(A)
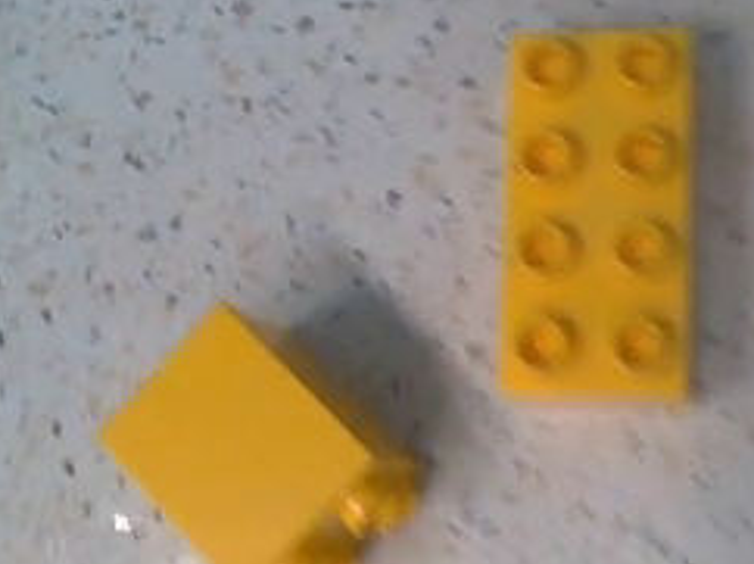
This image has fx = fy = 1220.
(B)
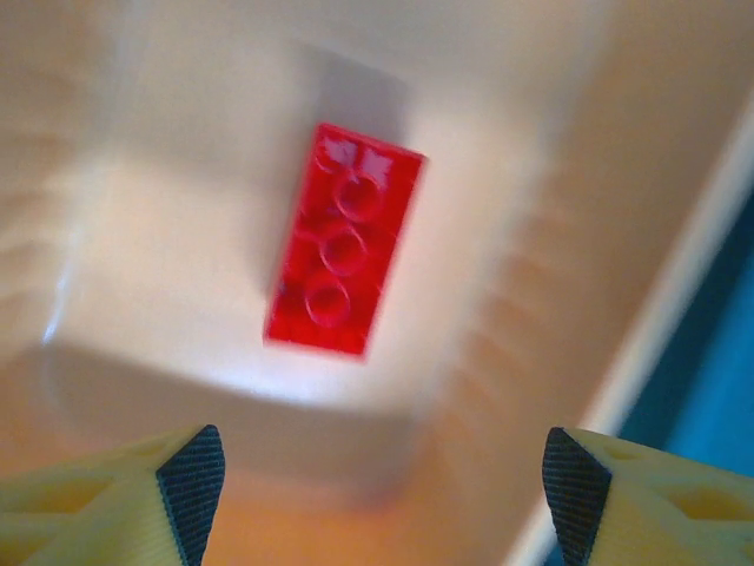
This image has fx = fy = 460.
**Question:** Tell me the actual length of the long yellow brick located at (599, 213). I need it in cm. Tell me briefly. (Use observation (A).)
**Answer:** About 6.4 centimeters.

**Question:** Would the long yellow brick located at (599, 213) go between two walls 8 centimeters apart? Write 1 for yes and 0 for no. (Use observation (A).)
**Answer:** 1

